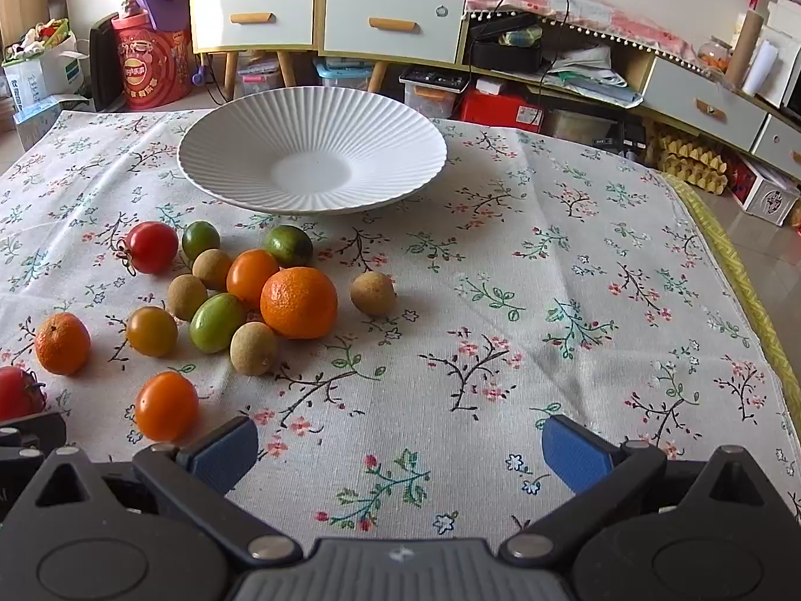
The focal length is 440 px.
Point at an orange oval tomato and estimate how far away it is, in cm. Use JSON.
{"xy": [165, 402], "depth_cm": 18.2}
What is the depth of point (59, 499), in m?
0.061
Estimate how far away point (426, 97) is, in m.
1.135
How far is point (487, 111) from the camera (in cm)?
112.2
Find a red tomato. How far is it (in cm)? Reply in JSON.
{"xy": [152, 240], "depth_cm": 24.8}
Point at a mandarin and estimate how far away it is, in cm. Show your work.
Location: (300, 299)
Opposite edges: (261, 298), (337, 306)
Span in pixels = √((337 − 261)² + (306 − 298)²) = 76 px
Real span ≈ 4.0 cm
Depth = focal length × real span / span in pixels = 440 × 4.0 / 76 = 23.2 cm
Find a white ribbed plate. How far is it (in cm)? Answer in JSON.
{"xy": [290, 149], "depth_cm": 35.6}
